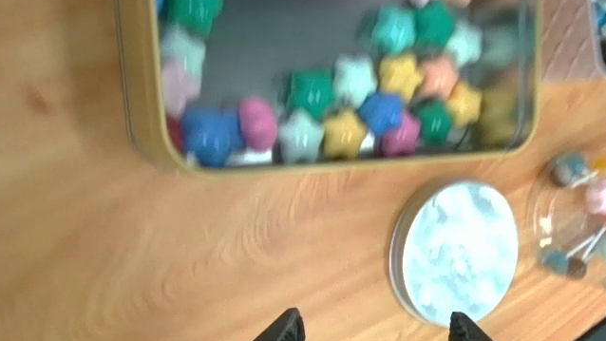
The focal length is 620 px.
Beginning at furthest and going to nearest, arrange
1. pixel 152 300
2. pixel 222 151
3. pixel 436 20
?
pixel 436 20
pixel 152 300
pixel 222 151

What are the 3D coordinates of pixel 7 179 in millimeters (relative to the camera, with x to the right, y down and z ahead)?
(-115, 5, 257)

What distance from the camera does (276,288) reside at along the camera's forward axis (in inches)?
12.11

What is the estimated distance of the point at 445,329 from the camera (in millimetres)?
354

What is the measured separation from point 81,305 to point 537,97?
0.23 meters

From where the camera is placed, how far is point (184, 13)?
268 millimetres

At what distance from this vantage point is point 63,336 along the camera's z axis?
0.878 ft

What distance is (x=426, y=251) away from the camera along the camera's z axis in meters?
0.33

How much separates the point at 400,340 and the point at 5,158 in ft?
0.71

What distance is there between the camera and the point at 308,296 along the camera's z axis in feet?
1.03

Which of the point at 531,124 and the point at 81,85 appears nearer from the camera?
the point at 81,85

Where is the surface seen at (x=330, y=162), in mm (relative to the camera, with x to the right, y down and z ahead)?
(13, -3, 291)

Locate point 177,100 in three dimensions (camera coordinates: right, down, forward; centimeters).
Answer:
(-4.9, -2.7, 26.0)

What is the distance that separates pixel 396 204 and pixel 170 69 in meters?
0.14

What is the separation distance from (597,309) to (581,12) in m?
0.21

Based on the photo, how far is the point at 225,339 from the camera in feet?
0.98

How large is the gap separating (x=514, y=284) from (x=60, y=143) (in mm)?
270

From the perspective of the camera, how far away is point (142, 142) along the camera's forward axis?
26.1 centimetres

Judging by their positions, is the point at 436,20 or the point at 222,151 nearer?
the point at 222,151

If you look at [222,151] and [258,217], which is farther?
[258,217]

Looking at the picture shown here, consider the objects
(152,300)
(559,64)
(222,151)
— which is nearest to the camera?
(222,151)

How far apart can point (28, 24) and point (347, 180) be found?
155mm

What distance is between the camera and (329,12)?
305mm
